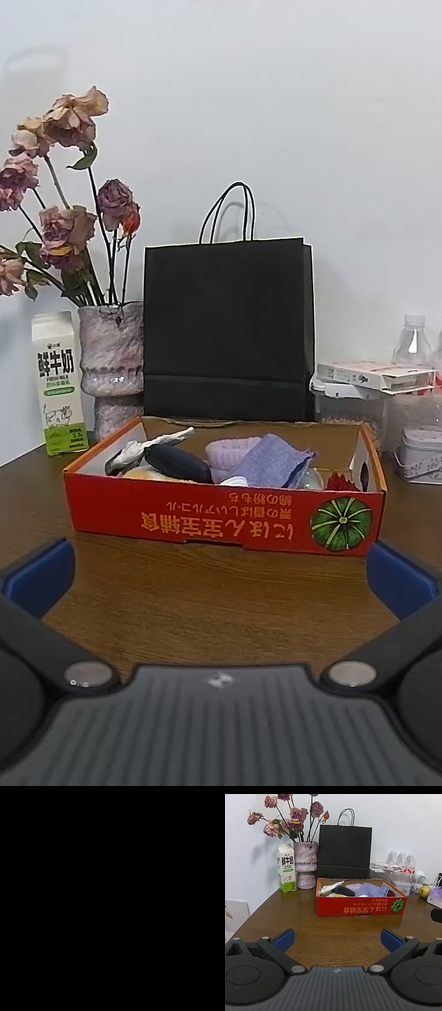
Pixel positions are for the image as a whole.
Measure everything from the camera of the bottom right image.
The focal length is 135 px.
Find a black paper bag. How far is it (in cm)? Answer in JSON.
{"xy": [345, 852], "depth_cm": 60.8}
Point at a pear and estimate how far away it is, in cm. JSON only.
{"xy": [424, 892], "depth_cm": 60.3}
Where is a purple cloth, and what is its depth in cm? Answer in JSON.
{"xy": [372, 890], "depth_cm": 51.0}
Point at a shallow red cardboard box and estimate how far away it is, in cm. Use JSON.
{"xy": [360, 908], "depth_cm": 43.8}
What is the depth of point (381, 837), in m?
0.68
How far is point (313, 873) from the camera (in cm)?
66.0
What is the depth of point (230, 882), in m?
0.77
